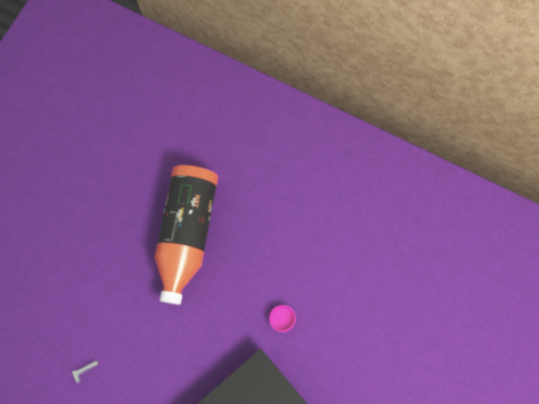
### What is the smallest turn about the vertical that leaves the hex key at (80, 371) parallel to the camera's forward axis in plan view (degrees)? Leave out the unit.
65

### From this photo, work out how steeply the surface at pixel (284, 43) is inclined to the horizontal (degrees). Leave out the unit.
90

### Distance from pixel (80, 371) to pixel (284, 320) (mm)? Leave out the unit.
303

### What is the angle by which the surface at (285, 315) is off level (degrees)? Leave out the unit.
1

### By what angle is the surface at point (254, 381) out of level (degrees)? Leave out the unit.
0

